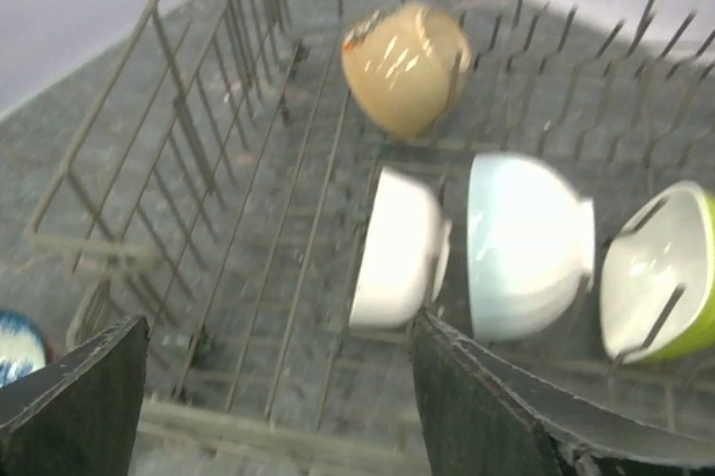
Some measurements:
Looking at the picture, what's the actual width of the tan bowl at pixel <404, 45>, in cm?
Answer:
10.2 cm
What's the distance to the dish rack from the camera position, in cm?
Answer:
55.2 cm
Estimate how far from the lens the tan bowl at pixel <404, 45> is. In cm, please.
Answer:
45.0 cm
